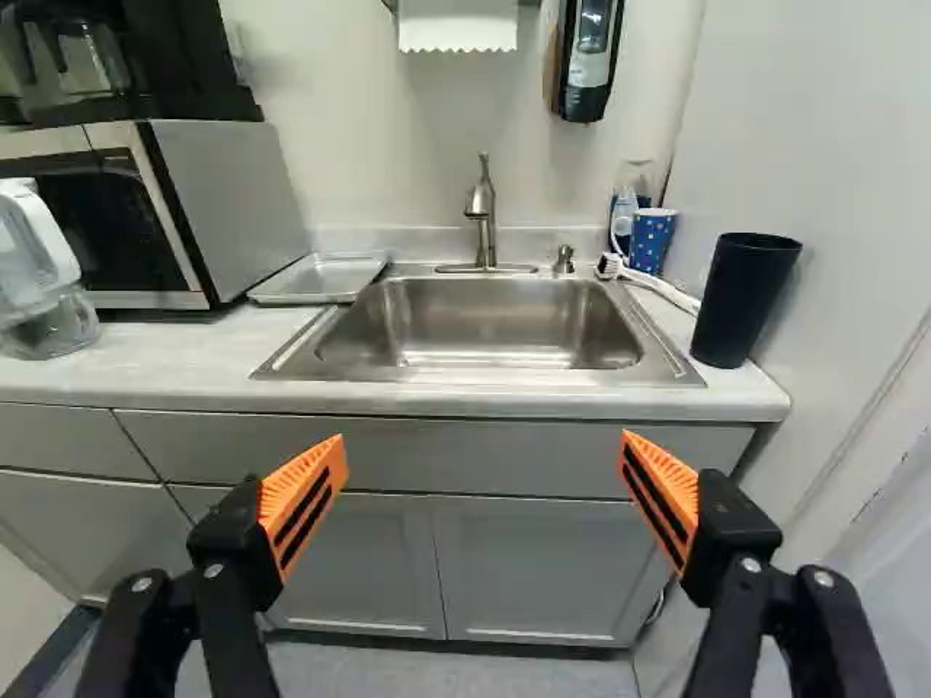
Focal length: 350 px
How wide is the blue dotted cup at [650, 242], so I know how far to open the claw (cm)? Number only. 8.4
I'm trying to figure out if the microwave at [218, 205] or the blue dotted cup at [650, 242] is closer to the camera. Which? microwave
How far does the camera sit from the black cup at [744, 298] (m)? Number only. 0.438
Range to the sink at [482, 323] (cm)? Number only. 90.1
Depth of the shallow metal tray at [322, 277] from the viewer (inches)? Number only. 33.6
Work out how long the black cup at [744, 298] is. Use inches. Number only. 7.2
